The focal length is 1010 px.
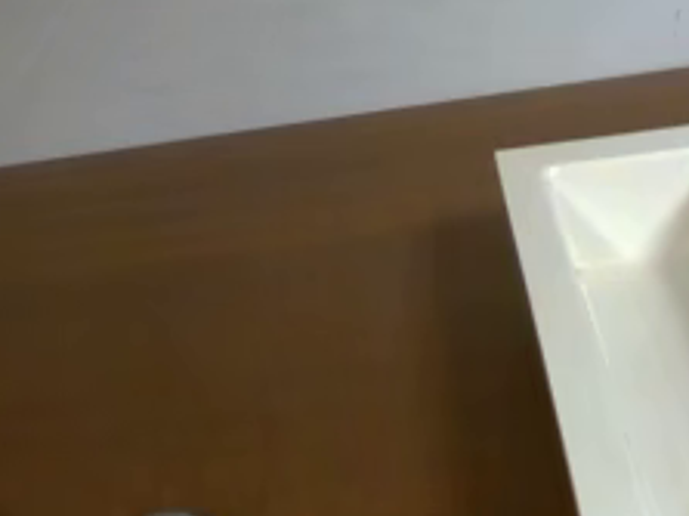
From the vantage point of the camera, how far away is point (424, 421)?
365mm

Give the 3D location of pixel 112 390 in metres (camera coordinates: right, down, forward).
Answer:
(-0.095, 0.054, 0.411)

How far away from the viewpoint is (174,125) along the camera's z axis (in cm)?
62.2

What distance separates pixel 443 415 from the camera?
0.365 metres

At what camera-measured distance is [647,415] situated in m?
0.348

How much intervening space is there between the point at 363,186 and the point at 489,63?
12.8 cm

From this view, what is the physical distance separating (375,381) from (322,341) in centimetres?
3.7

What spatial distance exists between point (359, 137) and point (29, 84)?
0.208 meters

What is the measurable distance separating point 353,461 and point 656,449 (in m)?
0.102

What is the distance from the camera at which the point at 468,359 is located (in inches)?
15.40

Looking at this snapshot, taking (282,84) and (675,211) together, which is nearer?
(675,211)

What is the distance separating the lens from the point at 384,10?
1.915 ft

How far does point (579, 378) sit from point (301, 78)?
0.351m

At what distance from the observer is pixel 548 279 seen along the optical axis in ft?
1.135

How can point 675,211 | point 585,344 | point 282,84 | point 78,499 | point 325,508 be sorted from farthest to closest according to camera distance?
1. point 282,84
2. point 675,211
3. point 78,499
4. point 325,508
5. point 585,344

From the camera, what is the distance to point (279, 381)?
1.310ft

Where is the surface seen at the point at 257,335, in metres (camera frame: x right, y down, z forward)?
(-0.037, 0.033, 0.429)

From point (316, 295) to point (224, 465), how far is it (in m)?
0.107

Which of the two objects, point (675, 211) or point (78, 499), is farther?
point (675, 211)

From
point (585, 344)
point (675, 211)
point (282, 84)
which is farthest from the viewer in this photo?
point (282, 84)

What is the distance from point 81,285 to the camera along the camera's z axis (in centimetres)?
49.2

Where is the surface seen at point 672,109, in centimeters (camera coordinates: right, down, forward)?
(17.8, -8.1, 54.7)

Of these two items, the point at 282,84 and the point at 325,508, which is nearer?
the point at 325,508
